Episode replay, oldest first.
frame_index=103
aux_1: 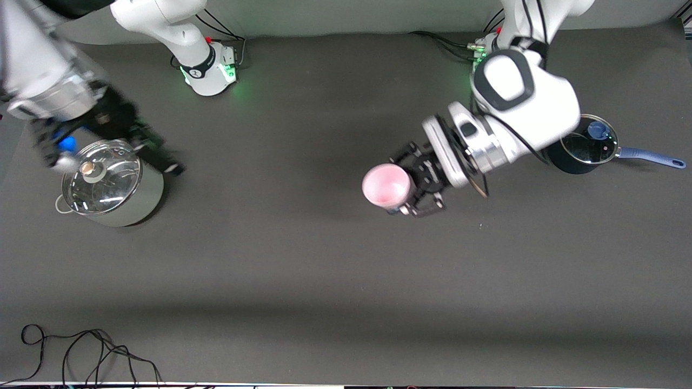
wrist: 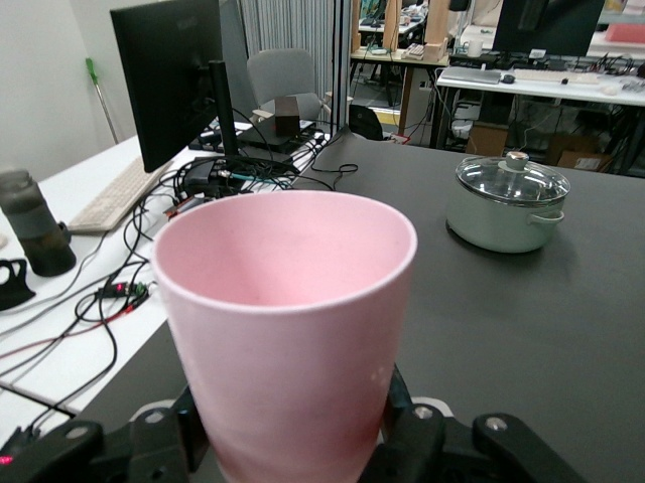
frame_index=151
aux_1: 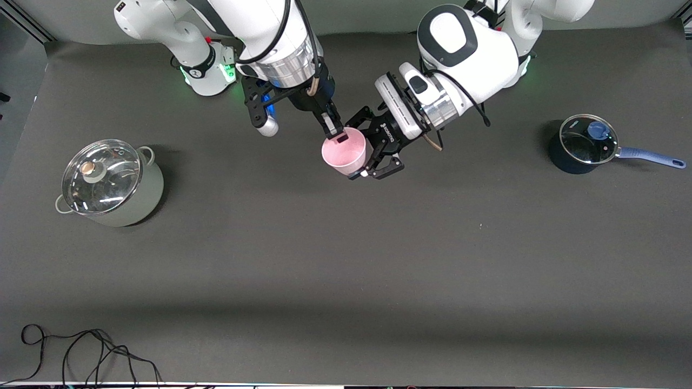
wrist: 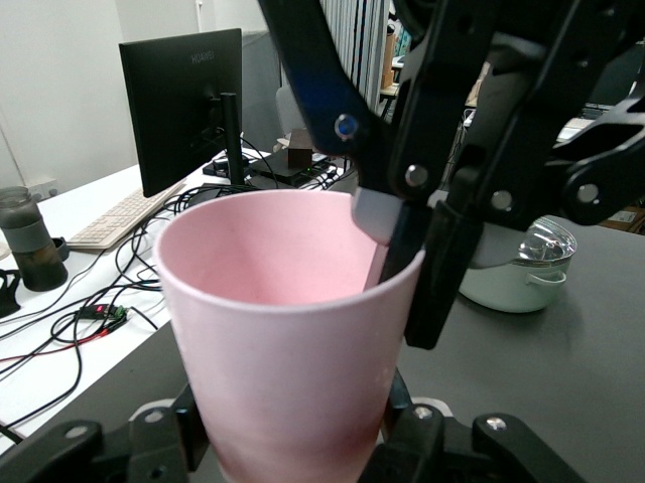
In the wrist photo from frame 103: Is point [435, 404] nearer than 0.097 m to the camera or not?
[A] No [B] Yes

A

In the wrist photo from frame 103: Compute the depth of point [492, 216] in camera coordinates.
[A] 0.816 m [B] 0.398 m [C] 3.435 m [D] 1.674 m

A

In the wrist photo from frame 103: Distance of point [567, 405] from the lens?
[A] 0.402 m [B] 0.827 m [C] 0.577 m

C

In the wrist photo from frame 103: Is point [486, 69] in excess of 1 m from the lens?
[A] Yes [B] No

A

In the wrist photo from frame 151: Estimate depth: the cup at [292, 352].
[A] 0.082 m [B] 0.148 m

A

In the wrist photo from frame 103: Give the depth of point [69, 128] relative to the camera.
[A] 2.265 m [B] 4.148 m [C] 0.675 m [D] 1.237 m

A

